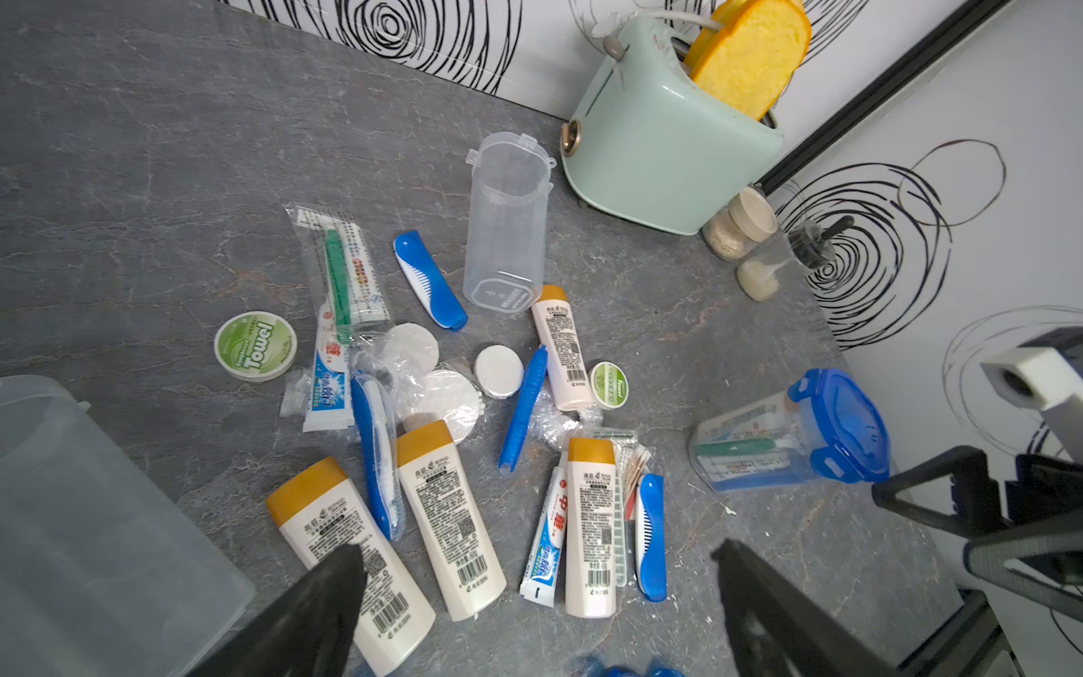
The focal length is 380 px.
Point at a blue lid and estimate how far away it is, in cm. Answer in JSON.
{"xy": [855, 457], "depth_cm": 27.8}
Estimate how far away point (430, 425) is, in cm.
27.3
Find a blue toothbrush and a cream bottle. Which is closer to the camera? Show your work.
Blue toothbrush: at (426, 280), depth ≈ 33.8 cm
Cream bottle: at (468, 570), depth ≈ 24.7 cm
Comparison: 24.7 < 33.8
Answer: cream bottle
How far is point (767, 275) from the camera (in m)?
0.570
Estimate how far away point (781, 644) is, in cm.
7.1
